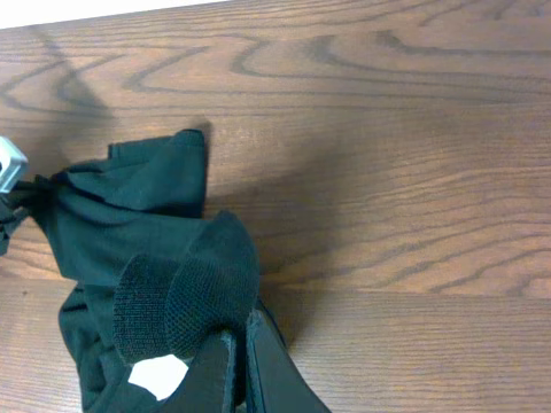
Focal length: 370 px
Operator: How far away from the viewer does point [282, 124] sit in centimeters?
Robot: 42.0
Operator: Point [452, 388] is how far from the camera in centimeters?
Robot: 35.3
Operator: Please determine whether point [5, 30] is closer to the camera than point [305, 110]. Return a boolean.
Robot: false
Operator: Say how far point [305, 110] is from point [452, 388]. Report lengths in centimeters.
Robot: 30.7
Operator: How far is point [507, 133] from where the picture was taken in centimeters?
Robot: 39.4
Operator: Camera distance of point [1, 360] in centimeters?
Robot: 39.8
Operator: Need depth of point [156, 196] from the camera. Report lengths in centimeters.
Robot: 40.7
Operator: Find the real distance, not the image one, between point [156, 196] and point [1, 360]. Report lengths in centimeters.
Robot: 26.4
